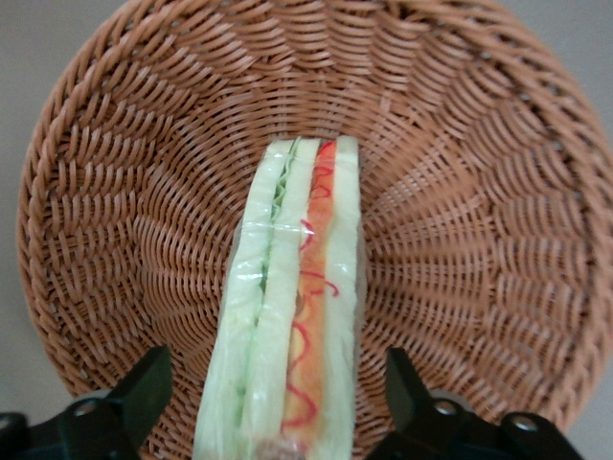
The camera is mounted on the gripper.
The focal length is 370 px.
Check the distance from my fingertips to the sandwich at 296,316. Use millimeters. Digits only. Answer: 40
